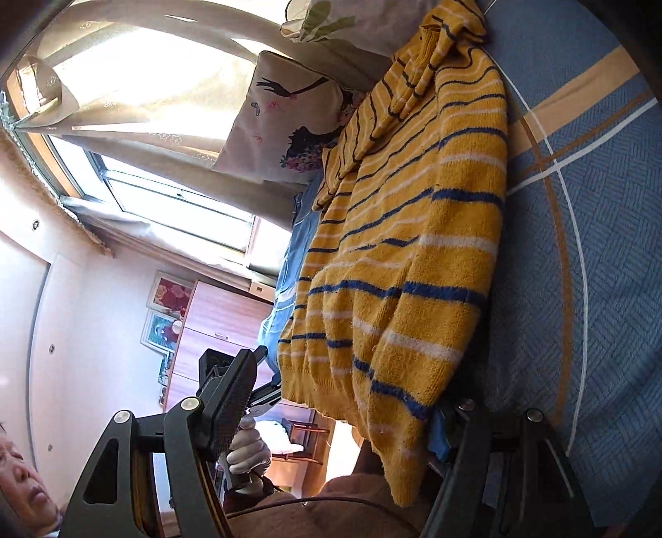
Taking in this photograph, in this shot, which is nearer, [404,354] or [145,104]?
[404,354]

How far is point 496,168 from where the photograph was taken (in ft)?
0.274

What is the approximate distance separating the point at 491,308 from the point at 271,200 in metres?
0.831

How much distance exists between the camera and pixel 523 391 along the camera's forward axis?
66 mm

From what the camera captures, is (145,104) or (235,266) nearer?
(145,104)

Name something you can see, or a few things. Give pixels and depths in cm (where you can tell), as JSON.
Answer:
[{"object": "bright curtained window", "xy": [145, 124]}, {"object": "wooden cabinet", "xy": [215, 331], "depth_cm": 185.9}]

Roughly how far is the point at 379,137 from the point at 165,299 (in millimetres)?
2441

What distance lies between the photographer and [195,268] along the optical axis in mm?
1688

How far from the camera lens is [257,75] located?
0.336 meters

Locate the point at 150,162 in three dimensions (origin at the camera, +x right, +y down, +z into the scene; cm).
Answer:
(-63.6, -44.2, 67.2)

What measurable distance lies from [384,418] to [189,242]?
1.773 meters

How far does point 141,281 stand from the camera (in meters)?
2.025

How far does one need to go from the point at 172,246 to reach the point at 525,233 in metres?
1.803

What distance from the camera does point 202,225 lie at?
149.4cm

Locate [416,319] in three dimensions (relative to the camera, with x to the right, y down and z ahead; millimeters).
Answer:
(36, 14, 97)

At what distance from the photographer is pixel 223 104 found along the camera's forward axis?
52.3cm

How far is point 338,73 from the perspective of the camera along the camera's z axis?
394mm

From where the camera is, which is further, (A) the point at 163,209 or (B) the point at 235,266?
(B) the point at 235,266
